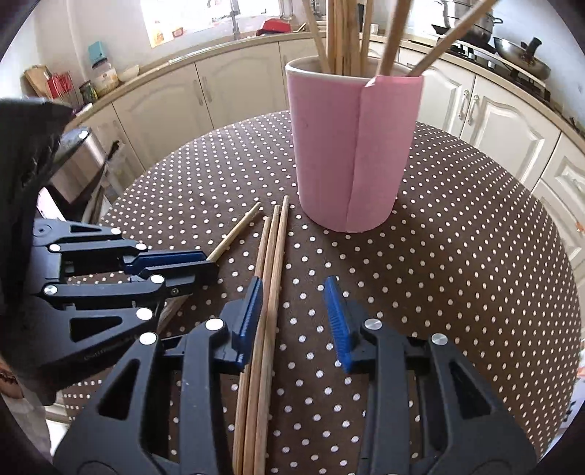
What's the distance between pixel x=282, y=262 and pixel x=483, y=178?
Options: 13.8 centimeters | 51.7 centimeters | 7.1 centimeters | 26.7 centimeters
26.7 centimeters
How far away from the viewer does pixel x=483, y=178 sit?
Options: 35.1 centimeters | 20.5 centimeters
20.5 centimeters
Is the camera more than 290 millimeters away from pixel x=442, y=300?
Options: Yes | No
No
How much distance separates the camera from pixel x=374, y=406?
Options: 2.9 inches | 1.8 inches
1.8 inches
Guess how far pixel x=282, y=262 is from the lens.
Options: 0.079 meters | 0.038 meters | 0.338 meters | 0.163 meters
0.163 meters
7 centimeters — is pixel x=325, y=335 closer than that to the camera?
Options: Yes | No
No
